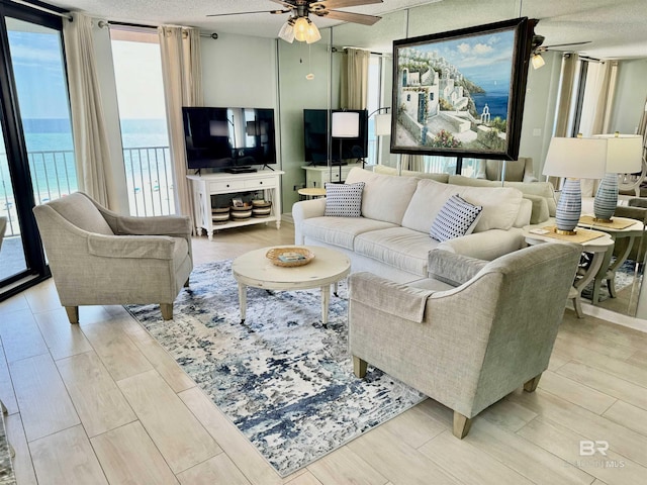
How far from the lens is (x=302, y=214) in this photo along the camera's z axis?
4.31 m

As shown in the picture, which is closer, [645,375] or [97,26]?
[645,375]

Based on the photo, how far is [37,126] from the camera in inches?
162

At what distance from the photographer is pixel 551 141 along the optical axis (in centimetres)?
304

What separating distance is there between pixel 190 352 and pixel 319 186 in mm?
3784

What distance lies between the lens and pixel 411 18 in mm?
4316

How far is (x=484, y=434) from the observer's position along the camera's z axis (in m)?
1.99

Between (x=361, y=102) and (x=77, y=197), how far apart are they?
11.8 ft

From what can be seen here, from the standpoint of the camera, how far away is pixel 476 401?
186 centimetres

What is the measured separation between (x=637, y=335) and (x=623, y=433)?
3.99 feet

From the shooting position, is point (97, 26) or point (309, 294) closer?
point (309, 294)

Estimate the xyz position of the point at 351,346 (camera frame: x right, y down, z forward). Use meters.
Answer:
(0.15, 0.57, 2.35)

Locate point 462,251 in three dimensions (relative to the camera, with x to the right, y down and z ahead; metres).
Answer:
(0.95, 0.06, 2.91)

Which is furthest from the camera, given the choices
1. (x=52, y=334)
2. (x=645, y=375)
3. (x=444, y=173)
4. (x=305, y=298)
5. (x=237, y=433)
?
(x=444, y=173)

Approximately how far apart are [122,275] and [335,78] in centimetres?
389

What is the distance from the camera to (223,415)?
212cm

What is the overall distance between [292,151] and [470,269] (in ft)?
14.2

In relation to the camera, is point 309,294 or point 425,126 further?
point 425,126

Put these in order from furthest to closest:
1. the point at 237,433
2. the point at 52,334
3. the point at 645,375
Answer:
the point at 52,334 > the point at 645,375 > the point at 237,433

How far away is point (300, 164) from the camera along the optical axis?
6.31 metres

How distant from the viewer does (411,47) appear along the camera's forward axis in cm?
425

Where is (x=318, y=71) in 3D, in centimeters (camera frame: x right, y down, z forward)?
(-6, -232, 579)

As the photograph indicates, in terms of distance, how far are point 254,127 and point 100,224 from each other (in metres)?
2.92
